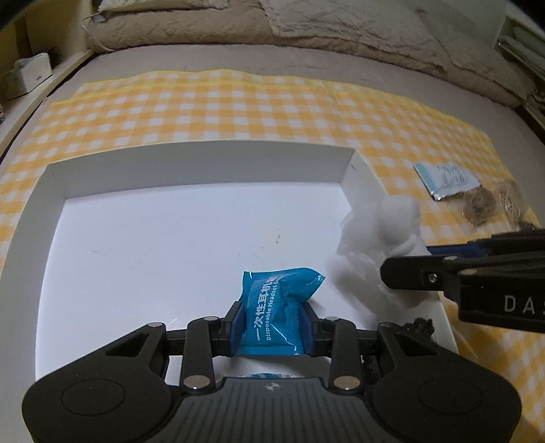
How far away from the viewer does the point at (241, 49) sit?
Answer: 491 mm
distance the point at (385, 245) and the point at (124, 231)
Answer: 203 mm
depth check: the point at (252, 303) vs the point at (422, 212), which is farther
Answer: The point at (422, 212)
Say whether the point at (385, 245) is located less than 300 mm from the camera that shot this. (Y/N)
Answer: Y
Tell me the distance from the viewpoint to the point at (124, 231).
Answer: 194 mm
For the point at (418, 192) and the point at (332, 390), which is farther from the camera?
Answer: The point at (418, 192)
